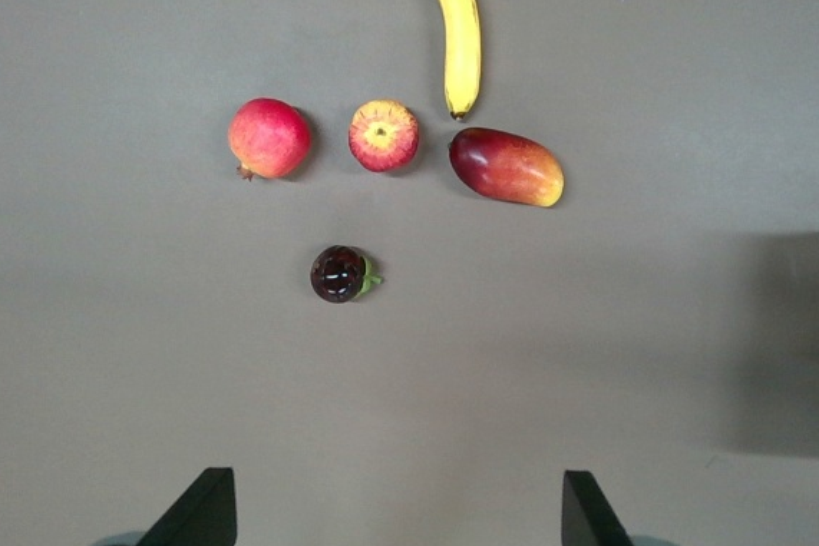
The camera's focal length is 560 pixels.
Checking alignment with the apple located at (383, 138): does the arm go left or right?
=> Left.
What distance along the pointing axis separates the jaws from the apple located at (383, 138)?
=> 39.2 centimeters.
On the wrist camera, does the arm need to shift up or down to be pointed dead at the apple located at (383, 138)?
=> Up.
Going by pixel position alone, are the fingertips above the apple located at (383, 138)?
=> No.
